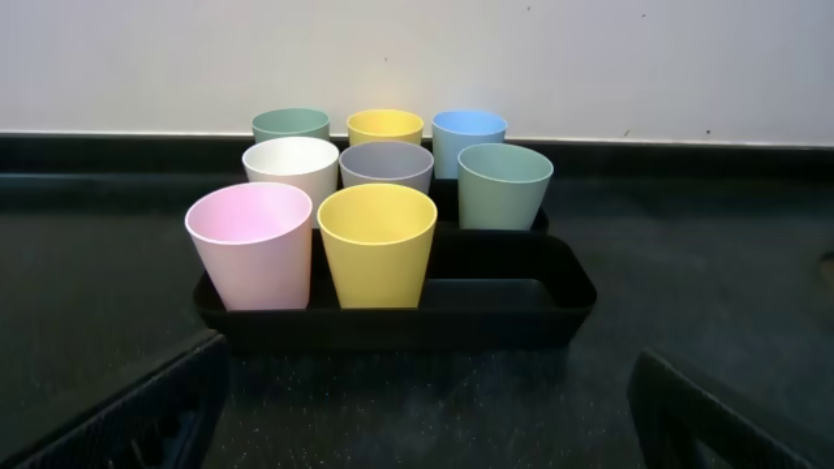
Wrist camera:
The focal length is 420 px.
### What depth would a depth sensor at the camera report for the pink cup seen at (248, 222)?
27.7cm

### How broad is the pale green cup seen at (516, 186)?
6.5cm

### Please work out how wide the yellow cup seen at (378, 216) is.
6.2cm

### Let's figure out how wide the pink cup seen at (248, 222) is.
6.4cm

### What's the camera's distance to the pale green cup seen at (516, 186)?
30.6cm

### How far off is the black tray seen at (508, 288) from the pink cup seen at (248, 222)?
20.2cm

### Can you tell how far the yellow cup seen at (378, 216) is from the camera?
29.6cm

